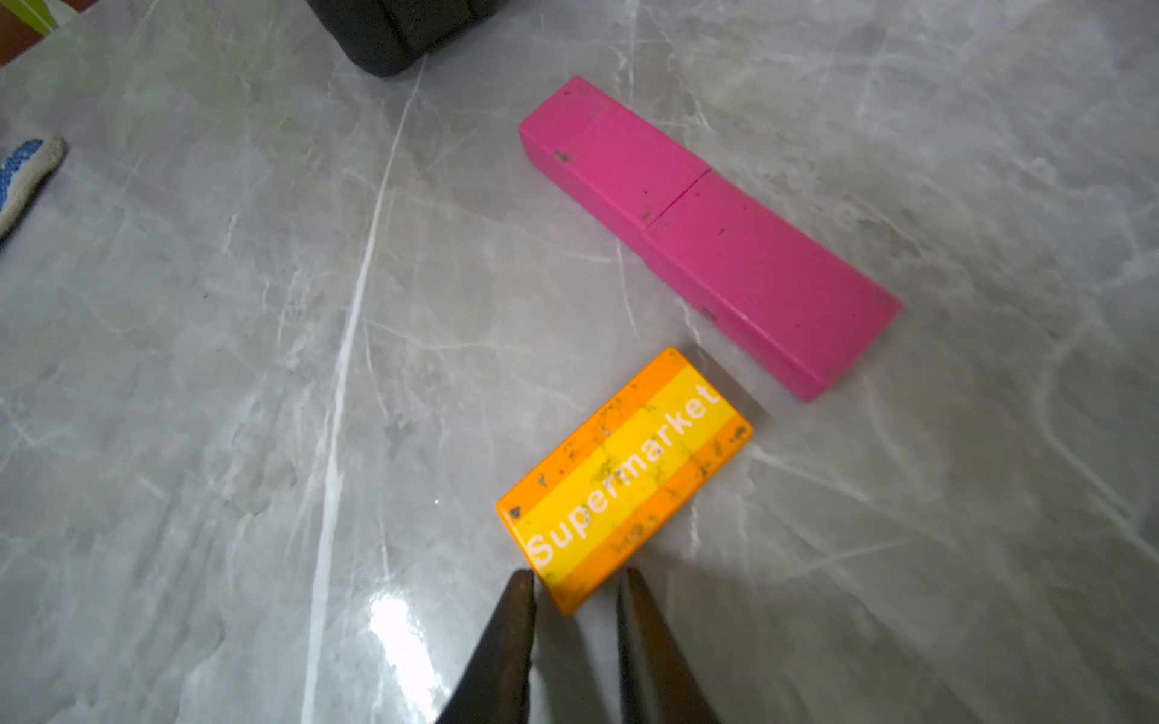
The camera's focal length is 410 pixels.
How long is the yellow block at (593, 501) in actual size (inches)?

2.2 inches

How much does the magenta block at (794, 305) measure along its longest side (inches)?

4.7 inches

